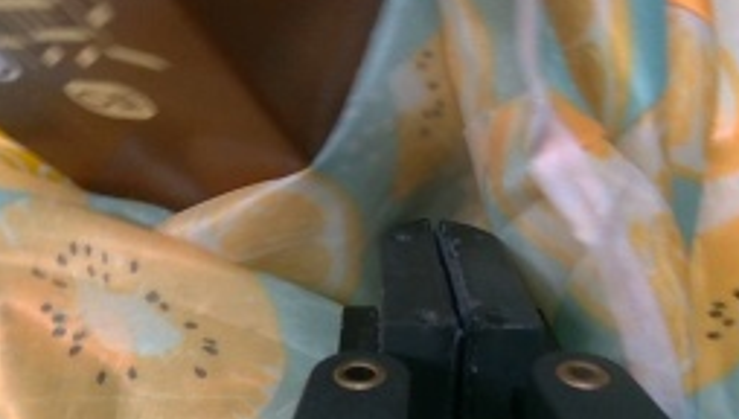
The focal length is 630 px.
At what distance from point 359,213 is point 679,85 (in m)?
0.051

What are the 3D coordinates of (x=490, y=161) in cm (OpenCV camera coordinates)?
(1.8, -0.7, 9.2)

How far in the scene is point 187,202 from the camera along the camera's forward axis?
104 mm

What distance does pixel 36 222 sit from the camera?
110 millimetres

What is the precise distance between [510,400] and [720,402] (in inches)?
1.12

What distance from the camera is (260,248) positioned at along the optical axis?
3.77 inches

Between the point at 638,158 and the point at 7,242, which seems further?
the point at 7,242

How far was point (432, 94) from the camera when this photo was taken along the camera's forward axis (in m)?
0.108

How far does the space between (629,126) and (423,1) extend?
3.8 centimetres

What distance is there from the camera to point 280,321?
0.094 m

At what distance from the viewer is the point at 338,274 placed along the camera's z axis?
0.099m

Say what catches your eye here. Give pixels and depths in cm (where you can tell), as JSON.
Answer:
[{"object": "brown box", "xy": [126, 36]}, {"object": "fabric", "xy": [114, 295], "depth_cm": 9.5}]

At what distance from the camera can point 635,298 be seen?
0.078 m

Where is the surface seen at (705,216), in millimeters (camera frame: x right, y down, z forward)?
(48, 1, 89)

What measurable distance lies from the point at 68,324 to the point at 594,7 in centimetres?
10.3

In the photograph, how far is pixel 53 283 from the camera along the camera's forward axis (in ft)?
0.357
